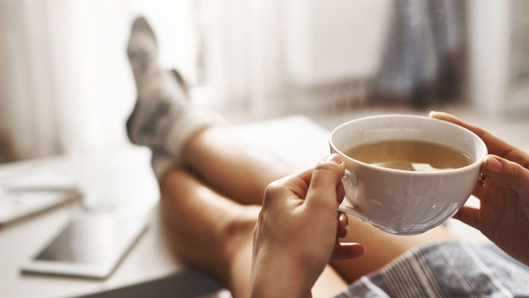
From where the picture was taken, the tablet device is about 96.9 centimetres away.
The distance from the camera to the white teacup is 60.3 centimetres.
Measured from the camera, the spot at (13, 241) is 99.2 centimetres away.
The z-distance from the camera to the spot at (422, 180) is 59.8 centimetres.
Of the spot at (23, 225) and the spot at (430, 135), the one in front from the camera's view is the spot at (430, 135).
